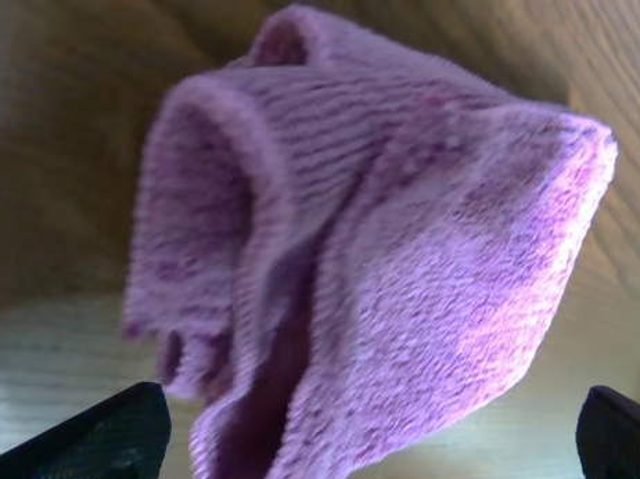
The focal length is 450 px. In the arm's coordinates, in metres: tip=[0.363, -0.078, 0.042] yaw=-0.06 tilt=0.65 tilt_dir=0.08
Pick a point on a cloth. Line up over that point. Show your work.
Cloth: at (370, 194)
Where the gripper would land: (347, 392)
Offset right in the picture ≈ 0.001 m
Offset up in the picture ≈ 0.047 m
Picture right, in the arm's axes = (cos(yaw), sin(yaw)) = (cos(-0.06), sin(-0.06)) = (0.998, -0.060)
Picture up, in the arm's axes = (-sin(yaw), cos(yaw)) = (0.060, 0.998)
Move = offset right · picture right + offset up · picture up = 0.001 · (0.998, -0.060) + 0.047 · (0.060, 0.998) = (0.004, 0.047) m
Target = tip + move = (0.363, -0.078) + (0.004, 0.047) = (0.367, -0.031) m
Length of the move = √(0.004² + 0.047²) = 0.047 m
Lined up before the move (within 0.02 m)? 0.047 ≥ 0.02, so no
